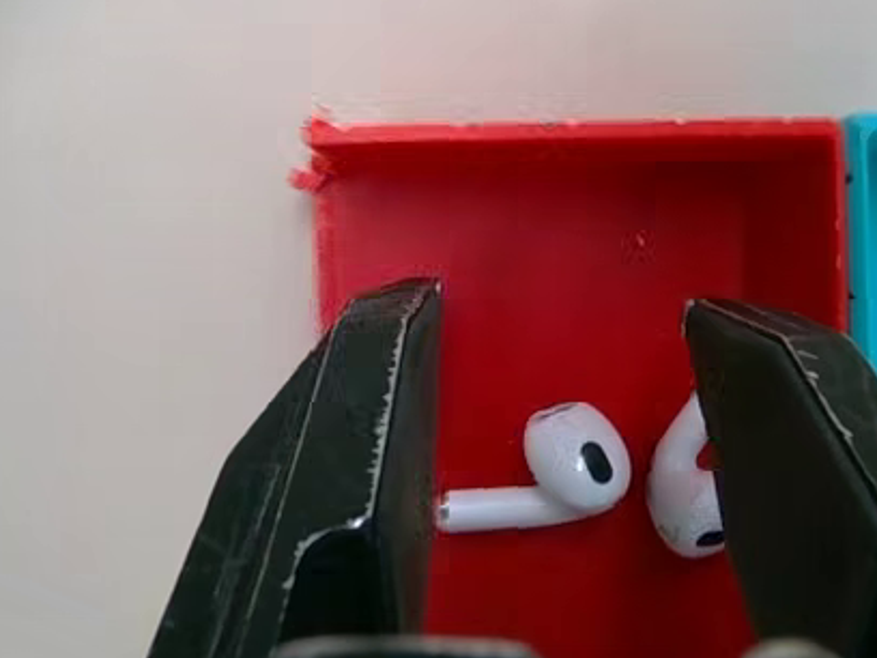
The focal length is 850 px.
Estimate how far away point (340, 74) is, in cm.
14.6
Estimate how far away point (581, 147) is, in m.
0.12
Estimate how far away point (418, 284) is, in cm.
10.6
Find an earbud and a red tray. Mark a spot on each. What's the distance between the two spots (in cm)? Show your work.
Earbud: pixel (682, 499), depth ≈ 14.2 cm
Red tray: pixel (568, 237), depth ≈ 14.8 cm
Difference in the image plane ≈ 4.8 cm
Depth difference = 14.8 - 14.2 = 0.6 cm
Total distance = √(difference in the image plane² + depth difference²) = √(4.8² + 0.6²) = 4.8 cm
